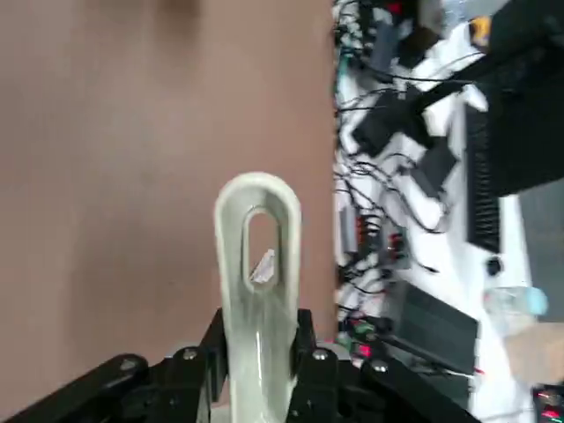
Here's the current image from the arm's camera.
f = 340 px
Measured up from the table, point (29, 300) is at 0.000 metres.
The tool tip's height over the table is 0.394 metres.
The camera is 0.544 metres above the table.
